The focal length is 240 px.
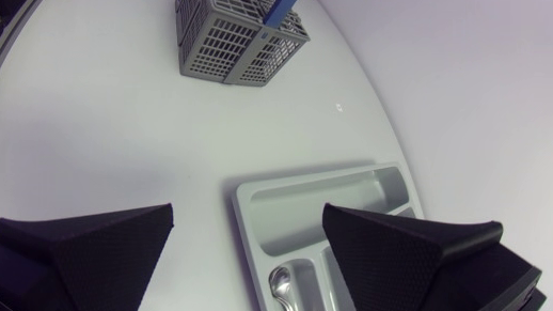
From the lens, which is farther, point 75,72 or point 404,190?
point 404,190

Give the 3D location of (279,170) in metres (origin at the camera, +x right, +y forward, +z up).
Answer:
(0.004, 0.331, -0.020)

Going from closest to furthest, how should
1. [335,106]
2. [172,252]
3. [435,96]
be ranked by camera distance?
1. [172,252]
2. [335,106]
3. [435,96]

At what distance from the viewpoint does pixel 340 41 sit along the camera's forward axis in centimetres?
76.1

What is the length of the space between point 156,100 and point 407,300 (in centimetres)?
29.9

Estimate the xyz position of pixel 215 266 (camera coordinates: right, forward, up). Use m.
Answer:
(-0.060, 0.224, -0.114)

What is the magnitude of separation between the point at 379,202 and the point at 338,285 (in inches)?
8.85

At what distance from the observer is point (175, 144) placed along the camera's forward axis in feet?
0.841

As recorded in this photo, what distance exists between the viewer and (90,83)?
0.708 feet

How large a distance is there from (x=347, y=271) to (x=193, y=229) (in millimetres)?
187

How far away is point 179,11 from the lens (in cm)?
33.9

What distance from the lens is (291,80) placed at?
0.452 m

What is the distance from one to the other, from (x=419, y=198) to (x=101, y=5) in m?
0.861

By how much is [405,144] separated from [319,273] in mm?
550

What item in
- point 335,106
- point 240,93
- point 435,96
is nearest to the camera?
point 240,93

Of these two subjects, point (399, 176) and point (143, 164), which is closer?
point (143, 164)

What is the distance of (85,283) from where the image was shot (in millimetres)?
38

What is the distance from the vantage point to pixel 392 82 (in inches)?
26.70

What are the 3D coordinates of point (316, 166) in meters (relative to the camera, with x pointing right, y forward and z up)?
(0.064, 0.382, -0.017)

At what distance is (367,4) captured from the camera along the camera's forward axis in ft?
2.343

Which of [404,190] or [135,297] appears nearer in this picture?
[135,297]

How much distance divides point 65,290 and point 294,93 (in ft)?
1.435

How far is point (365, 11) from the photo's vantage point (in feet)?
2.379
